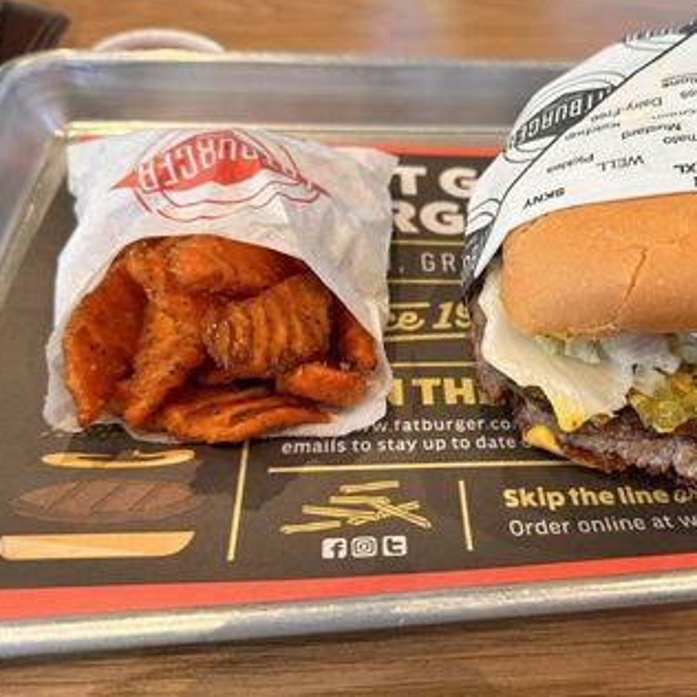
the white paper with red logo located at (234, 208) width - 10.1 centimetres.
the shredded lettuce located at (642, 371) distance from lens - 30.2 centimetres.
distance from camera to the burger located at (682, 327) - 28.3 centimetres.
